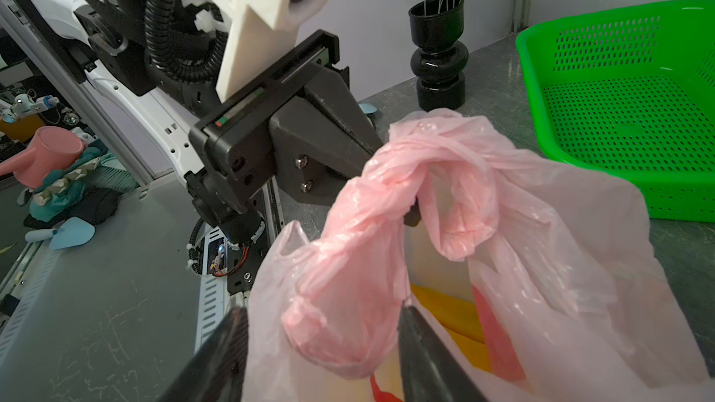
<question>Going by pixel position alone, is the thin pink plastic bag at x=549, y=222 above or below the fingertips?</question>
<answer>above</answer>
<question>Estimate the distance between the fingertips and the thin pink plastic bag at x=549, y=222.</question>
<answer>9.5cm</answer>
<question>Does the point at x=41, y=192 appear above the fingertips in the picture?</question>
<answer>yes</answer>
